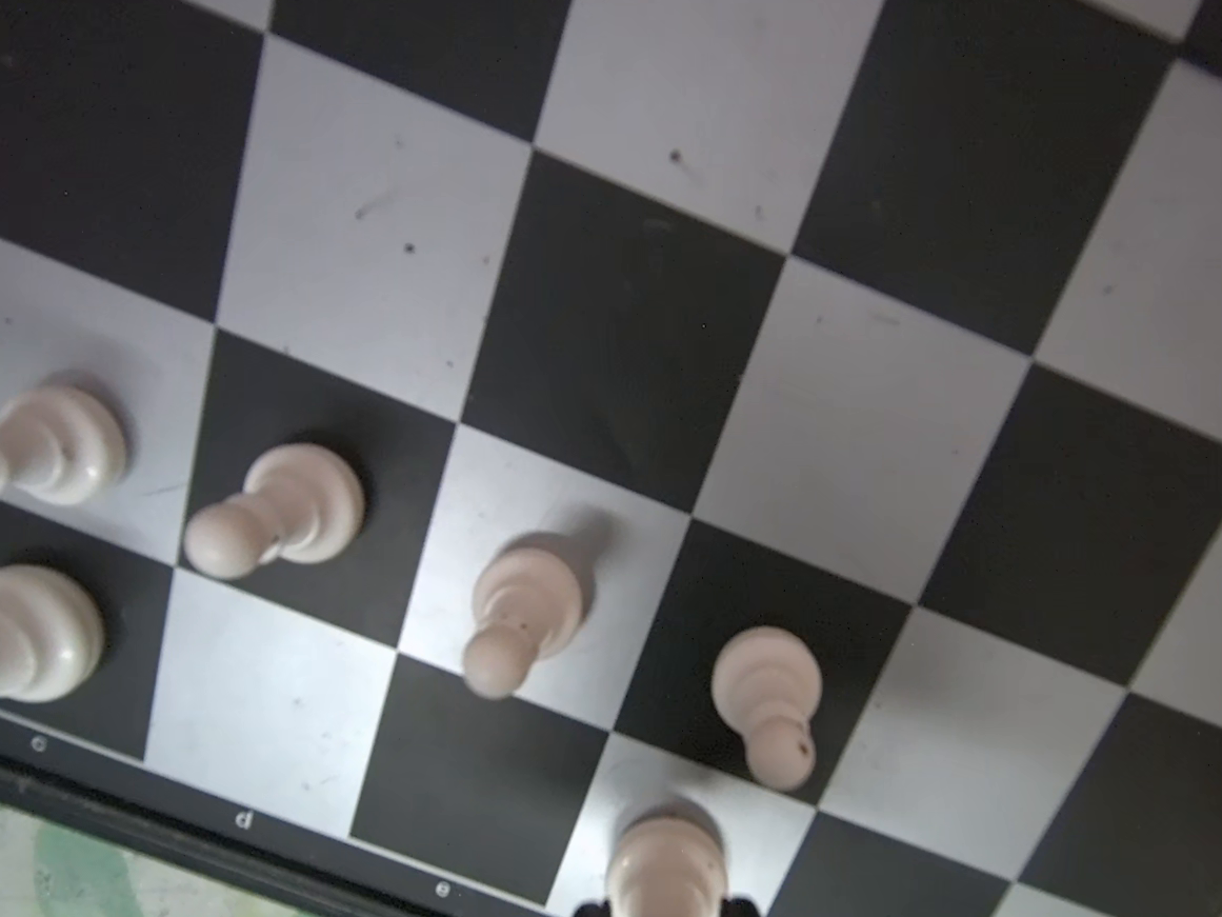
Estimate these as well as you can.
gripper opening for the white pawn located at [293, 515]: 1 inch.
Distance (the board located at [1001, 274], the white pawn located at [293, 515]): 4 inches.
